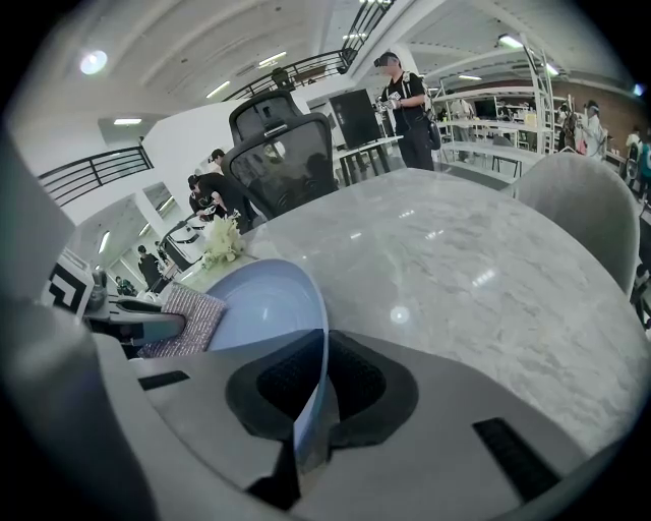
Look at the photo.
1. Does the point at (275, 293) appear closer to the camera than the point at (269, 118) in this picture?
Yes.
2. Need to know if the scrubber at pixel (200, 316) is further from the camera than the point at (318, 236).
No.
3. closest to cam between the point at (359, 117) and the point at (408, 176)?
point at (408, 176)
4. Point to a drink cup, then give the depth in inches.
Drink cup not found.
